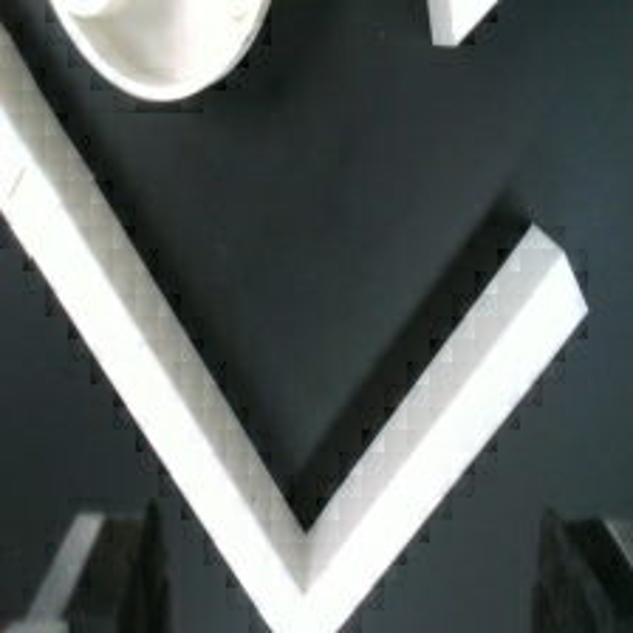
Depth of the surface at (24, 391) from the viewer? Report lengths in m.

Looks like 0.236 m.

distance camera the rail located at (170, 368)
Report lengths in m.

The camera is 0.206 m from the rail located at (170, 368).

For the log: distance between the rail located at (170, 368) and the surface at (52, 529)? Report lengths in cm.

Somewhere around 10.8 cm.

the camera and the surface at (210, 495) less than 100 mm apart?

No.

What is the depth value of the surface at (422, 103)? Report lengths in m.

It's roughly 0.210 m from the lens.

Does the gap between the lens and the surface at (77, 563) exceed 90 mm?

No.

